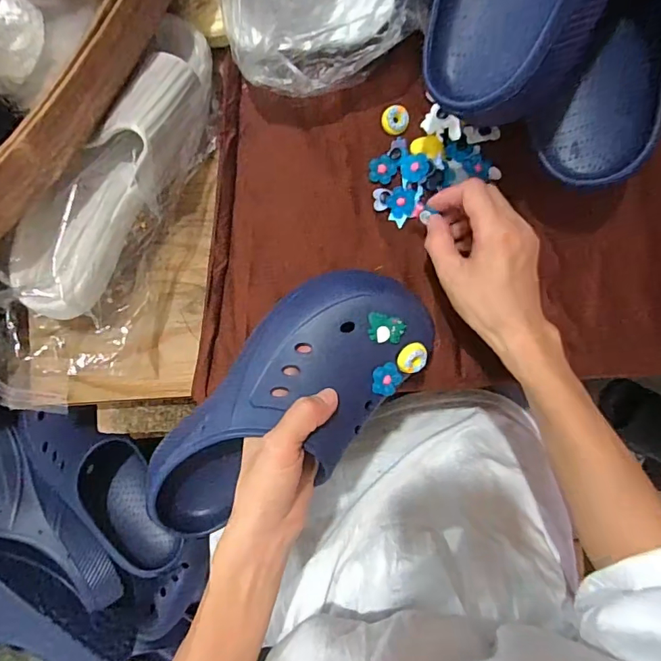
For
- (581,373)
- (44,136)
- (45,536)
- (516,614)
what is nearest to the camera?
(44,136)

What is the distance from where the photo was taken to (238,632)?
301 mm

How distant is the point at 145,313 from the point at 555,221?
37.6cm

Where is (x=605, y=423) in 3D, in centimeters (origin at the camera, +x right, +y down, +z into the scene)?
(19.7, 6.8, 34.4)

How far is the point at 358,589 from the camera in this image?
0.390 metres

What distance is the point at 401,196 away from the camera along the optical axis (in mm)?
421

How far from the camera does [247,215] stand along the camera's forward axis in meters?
0.431

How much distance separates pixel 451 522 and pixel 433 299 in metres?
0.211

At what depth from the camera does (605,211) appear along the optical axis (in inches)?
16.90

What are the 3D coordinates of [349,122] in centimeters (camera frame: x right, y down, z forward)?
(1.6, -18.8, 43.9)

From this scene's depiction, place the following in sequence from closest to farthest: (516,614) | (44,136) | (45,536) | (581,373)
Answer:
(44,136), (516,614), (581,373), (45,536)

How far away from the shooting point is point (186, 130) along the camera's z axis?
388mm

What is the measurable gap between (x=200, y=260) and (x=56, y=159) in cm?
13.3

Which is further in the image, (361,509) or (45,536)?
(45,536)

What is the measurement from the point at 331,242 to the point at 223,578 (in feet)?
0.939

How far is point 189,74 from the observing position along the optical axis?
1.233 feet

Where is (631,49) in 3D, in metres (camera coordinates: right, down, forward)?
(0.215, -0.200, 0.356)

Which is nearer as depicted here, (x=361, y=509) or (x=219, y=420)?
(x=219, y=420)

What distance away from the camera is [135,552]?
0.530 metres

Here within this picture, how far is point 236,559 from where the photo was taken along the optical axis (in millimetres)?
295

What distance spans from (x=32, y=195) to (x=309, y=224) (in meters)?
0.220

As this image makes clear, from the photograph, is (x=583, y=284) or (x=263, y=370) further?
(x=583, y=284)

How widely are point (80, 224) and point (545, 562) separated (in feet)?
1.666
